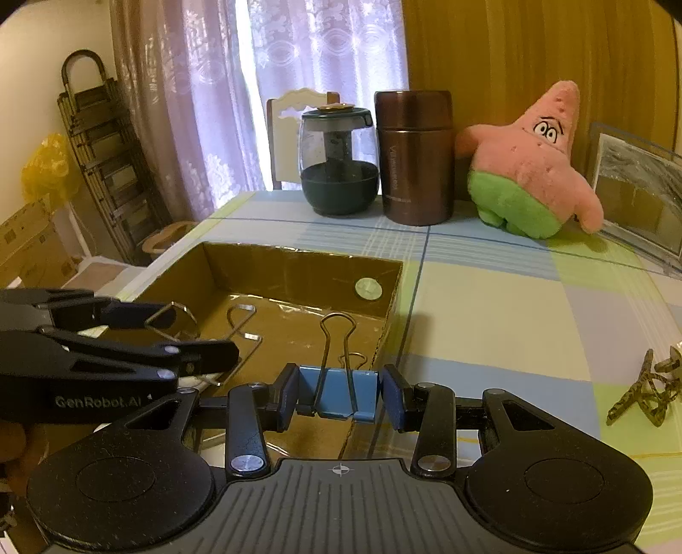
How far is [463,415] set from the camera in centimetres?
8.5

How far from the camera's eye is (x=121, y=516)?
3.4cm

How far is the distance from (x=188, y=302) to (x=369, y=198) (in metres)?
0.304

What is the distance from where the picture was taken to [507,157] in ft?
1.100

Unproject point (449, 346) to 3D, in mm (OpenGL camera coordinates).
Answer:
(93, -44, -256)

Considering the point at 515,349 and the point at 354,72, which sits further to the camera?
the point at 354,72

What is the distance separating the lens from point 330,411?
12.3 cm

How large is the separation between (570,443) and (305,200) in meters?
0.539

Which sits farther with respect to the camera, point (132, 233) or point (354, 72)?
point (132, 233)

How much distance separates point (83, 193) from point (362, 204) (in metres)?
1.794

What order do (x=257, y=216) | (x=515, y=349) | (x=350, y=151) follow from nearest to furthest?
1. (x=515, y=349)
2. (x=350, y=151)
3. (x=257, y=216)

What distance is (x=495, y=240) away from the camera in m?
0.383

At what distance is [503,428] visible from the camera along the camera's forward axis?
0.216 feet

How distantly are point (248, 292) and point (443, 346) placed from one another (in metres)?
0.204

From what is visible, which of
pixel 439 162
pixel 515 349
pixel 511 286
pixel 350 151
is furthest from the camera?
pixel 350 151

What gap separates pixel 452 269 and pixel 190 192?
1805 mm

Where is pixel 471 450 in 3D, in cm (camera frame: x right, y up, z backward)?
(8.1, -9.6, -16.7)

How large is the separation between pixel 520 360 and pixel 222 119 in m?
1.644

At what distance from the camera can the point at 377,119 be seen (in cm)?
39.6

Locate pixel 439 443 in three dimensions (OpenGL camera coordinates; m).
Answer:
(0.023, -0.034, -0.064)

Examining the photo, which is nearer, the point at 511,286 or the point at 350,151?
the point at 511,286

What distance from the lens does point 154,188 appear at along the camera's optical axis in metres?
1.804

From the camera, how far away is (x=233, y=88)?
4.059ft
